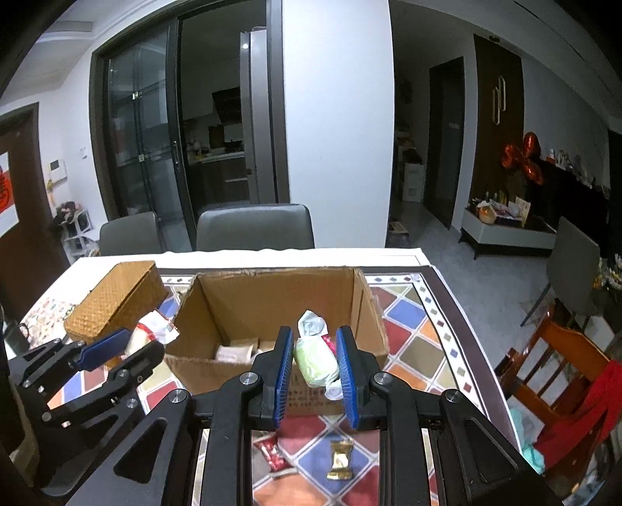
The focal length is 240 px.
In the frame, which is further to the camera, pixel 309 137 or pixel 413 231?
pixel 413 231

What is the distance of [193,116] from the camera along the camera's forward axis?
2.72m

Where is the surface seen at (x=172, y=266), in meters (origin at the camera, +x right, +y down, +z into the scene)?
(-0.422, -0.004, 0.624)

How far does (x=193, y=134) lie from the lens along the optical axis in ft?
9.89

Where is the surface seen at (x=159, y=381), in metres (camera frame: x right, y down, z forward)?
(-0.264, 0.193, 0.314)

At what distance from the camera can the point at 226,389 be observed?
6.8 cm

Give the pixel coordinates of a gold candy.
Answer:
[339,459]

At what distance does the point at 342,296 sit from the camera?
34.4 cm

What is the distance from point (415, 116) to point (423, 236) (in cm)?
207.1

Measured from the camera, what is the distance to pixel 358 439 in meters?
0.25

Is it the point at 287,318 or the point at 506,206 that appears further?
the point at 506,206

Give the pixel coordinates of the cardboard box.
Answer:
(268, 296)

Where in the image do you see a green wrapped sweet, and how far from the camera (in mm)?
[315,360], 109 mm

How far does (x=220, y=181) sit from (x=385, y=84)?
279.8 cm

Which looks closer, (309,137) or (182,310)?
(182,310)

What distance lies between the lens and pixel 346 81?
37.98 inches

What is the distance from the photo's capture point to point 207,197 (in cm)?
324.6

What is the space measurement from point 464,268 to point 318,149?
5.199ft

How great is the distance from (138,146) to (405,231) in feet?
7.14

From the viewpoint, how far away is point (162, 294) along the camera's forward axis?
493mm
